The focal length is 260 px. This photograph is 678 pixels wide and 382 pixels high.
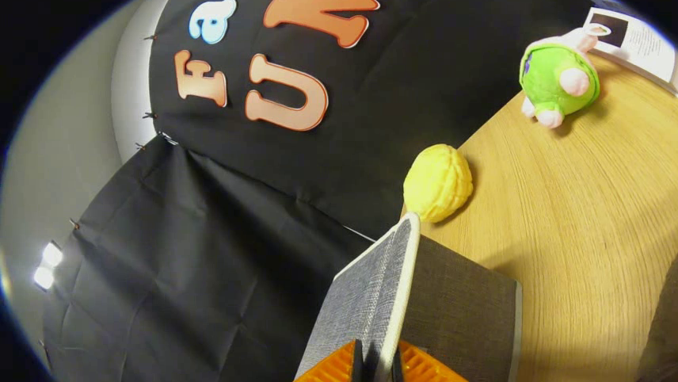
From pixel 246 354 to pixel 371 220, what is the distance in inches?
30.06

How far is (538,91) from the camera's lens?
243 mm

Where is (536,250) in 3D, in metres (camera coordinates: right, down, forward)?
(0.231, 0.071, 0.234)

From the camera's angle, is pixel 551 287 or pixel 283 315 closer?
pixel 551 287

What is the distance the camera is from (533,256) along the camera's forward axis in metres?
0.235

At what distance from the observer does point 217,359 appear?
617 millimetres

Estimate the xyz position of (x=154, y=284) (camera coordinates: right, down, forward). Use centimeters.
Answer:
(-71.8, 35.2, 74.0)

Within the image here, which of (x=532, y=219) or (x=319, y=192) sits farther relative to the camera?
(x=319, y=192)

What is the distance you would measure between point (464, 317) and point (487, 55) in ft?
2.040

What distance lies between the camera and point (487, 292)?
0.195m

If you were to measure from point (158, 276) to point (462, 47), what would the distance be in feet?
4.101

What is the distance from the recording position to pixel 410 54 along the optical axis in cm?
54.5

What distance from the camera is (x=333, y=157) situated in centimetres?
91.0

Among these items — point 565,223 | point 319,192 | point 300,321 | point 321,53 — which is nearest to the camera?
point 565,223

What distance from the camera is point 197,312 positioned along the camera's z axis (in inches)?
27.94

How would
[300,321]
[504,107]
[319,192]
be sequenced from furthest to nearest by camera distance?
[319,192] → [300,321] → [504,107]

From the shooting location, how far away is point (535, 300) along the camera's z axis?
0.192 metres

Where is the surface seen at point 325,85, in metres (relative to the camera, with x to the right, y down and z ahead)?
(-0.047, -0.357, 0.704)

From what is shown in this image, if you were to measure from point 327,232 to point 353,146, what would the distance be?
0.384 meters

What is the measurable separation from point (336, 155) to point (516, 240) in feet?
2.291

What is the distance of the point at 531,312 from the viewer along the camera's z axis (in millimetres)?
187

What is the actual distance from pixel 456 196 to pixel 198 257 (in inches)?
34.55

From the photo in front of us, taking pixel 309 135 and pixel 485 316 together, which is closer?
pixel 485 316
